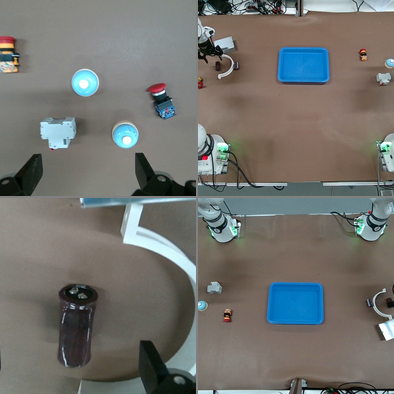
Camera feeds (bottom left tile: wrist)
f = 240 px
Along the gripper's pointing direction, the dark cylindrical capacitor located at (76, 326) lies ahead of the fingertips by 1.3 cm.
